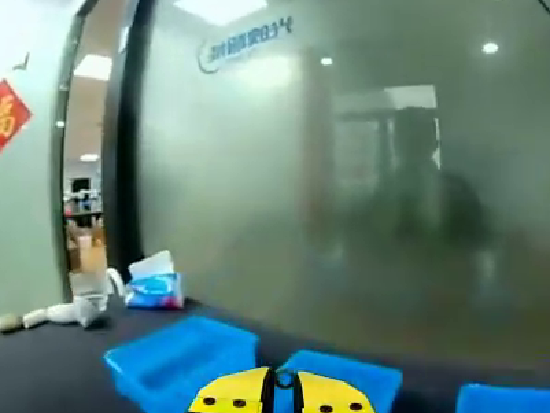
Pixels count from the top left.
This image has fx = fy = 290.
Estimate how far from the lens point (229, 93) is. (Unit: inches) Number only. -> 20
If I'm looking through this camera, how far away is point (244, 128), in inches? Number only. -> 20
Who's farther from the camera here, point (355, 34) or point (205, 10)? -> point (205, 10)
Quick one: depth of point (103, 299), in inches? Number only. -> 21
Less than 28 inches between the lens and point (435, 17)? True or false? -> True
From this vantage point, how far off is point (432, 152), in inches? Number only. -> 13
Report the point-to-point distance between point (229, 93) and point (244, 128). (Unit: inches) Number only. -> 3
